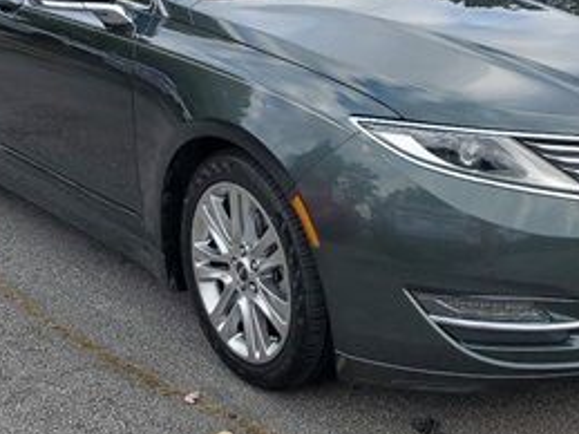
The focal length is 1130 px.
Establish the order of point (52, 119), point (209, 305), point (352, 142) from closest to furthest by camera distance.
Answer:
1. point (352, 142)
2. point (209, 305)
3. point (52, 119)

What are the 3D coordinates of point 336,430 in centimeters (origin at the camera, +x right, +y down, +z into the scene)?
(13, 60, 322)

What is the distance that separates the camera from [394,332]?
297 centimetres

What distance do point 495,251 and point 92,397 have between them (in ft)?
4.51

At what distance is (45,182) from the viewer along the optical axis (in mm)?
4388

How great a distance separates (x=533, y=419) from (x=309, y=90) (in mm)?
1127

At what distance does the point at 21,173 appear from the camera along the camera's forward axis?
4567 mm

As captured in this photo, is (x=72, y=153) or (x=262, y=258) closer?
(x=262, y=258)

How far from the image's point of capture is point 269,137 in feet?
10.2

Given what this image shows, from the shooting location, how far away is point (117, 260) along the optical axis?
14.9ft

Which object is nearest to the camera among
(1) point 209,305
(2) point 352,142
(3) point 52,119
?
(2) point 352,142

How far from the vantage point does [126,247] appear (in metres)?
3.97

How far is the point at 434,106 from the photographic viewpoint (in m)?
2.93

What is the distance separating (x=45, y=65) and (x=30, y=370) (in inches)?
46.0

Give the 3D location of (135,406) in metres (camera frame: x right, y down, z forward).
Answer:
(-0.46, 0.56, 3.42)

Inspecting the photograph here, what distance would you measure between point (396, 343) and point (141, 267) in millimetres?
1247

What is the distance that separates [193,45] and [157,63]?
16cm

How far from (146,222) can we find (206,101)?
608 millimetres

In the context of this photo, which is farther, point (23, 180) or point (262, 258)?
point (23, 180)

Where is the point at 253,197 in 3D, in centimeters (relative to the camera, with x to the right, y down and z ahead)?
(-10, -6, 325)

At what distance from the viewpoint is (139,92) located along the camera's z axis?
366 cm

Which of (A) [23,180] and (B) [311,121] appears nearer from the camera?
(B) [311,121]

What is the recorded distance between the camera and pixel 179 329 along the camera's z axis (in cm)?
391
